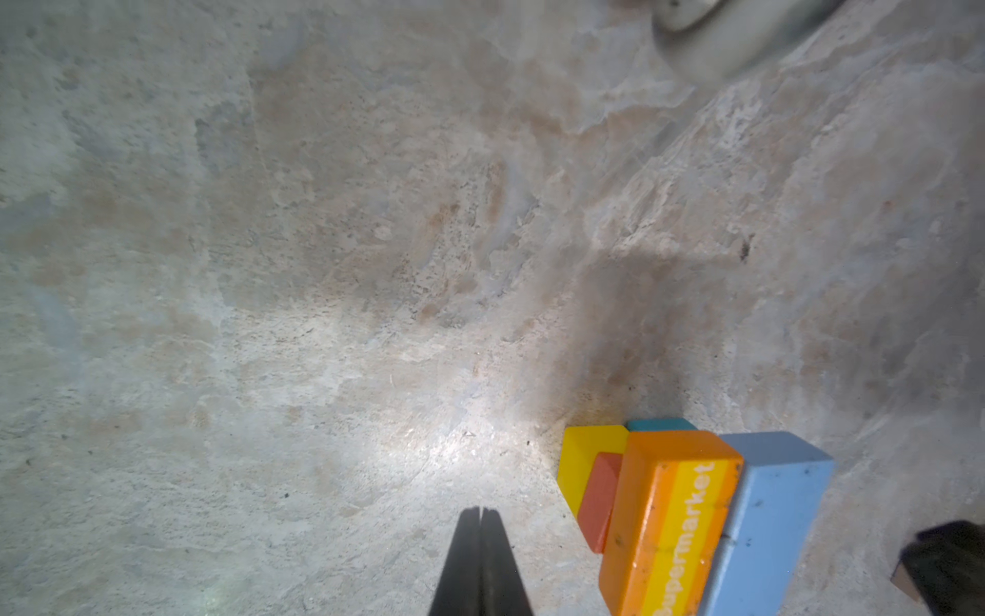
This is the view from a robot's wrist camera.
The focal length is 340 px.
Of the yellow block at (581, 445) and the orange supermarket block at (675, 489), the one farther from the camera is the yellow block.
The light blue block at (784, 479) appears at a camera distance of 10.0 centimetres.
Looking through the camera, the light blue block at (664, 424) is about 16.0 centimetres away.
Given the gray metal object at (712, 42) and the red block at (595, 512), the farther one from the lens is the red block.
